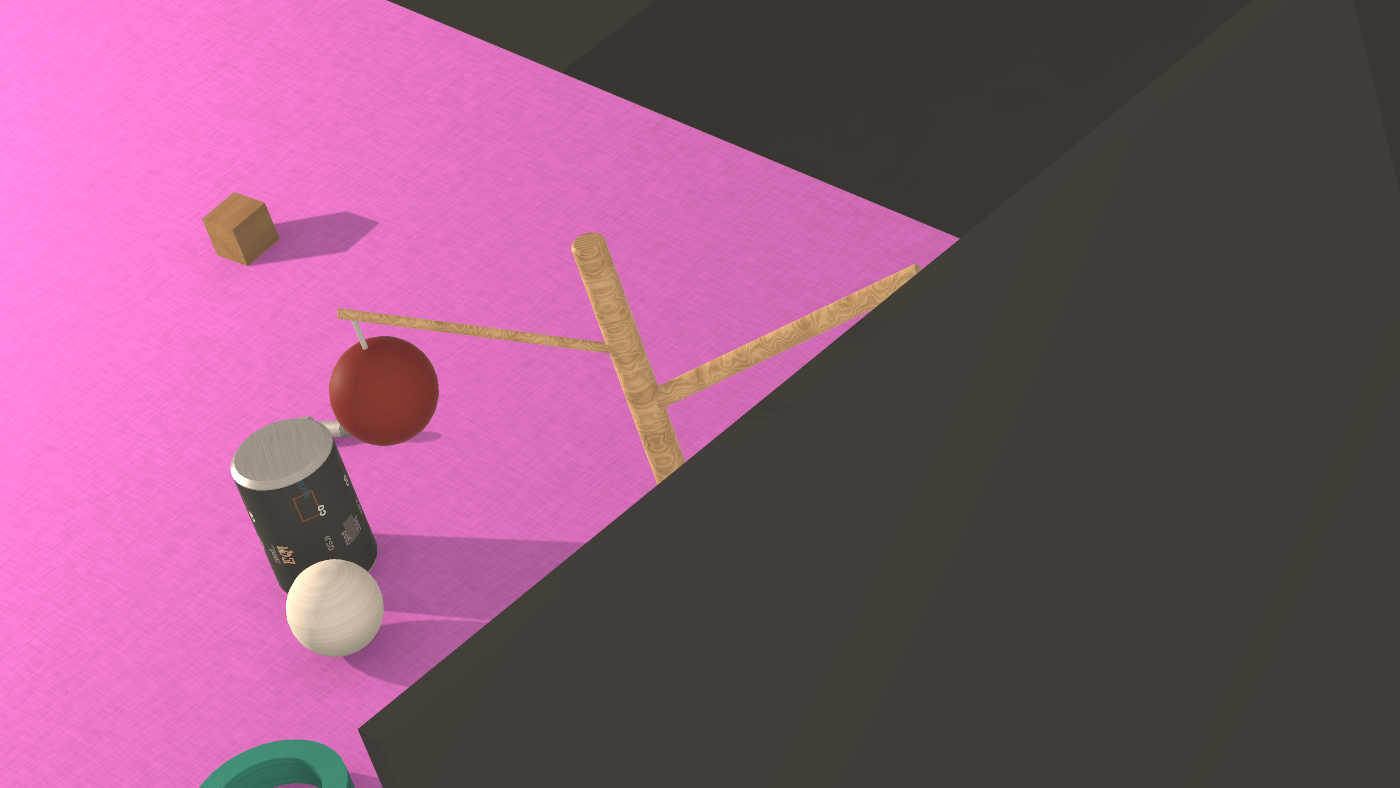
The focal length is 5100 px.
[request] Does the block located at (241, 229) lie beyond 27 feet of the camera? True or false?
[reply] False
[request] Can you see whether the point at (398, 748) or the can located at (301, 499) is farther from the camera? Answer in a sentence.
[reply] Of the pair the point at (398, 748) and the can located at (301, 499), the one farther out is the can located at (301, 499).
[request] What distance is the point at (14, 93) from the camera at? I need it in feet. No need to be exact. Answer in a sentence.
[reply] The distance between the lens and the point at (14, 93) is 14 feet.
[request] is the ball located at (384, 391) more distant from the lens than the point at (226, 233)
True or false?
[reply] False
